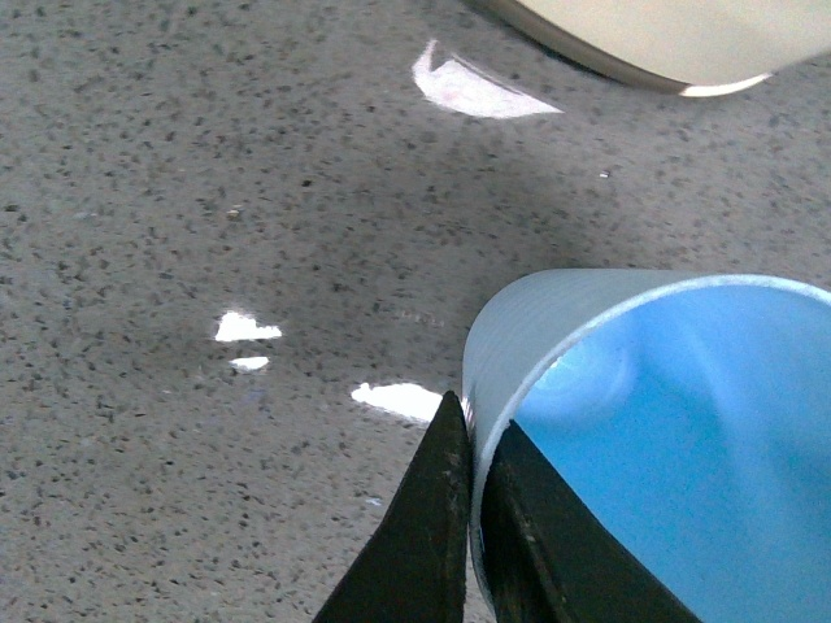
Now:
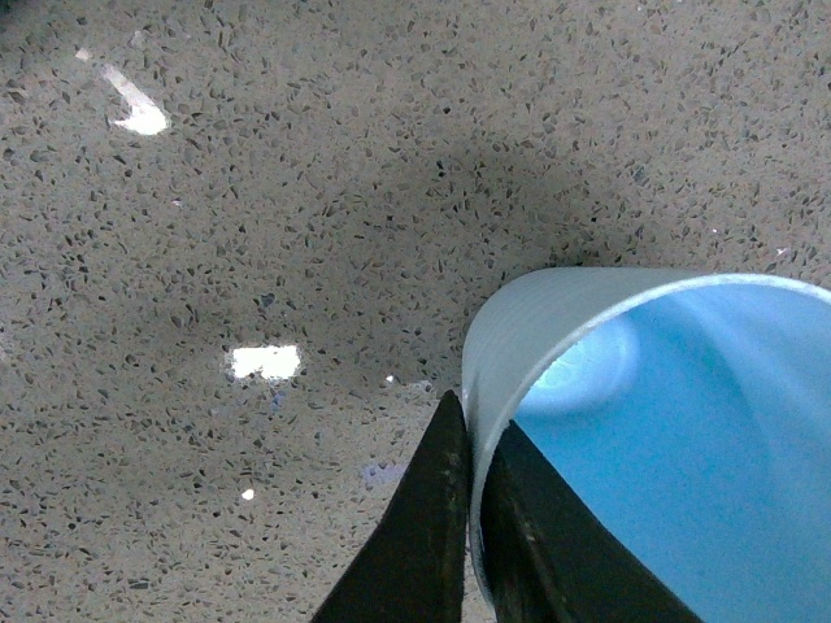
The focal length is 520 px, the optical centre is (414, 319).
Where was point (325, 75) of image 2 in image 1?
out of view
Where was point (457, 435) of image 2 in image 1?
on the gripper
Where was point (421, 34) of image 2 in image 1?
out of view
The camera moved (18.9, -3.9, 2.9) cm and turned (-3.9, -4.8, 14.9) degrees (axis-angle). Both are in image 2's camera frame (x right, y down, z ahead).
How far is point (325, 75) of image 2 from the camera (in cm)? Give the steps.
Match in image 1: out of view, so can't triangulate
Depth ≈ 14.3 cm
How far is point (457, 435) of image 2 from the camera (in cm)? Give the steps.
Match in image 1: it moves with the camera, so can't triangulate
Depth ≈ 8.4 cm
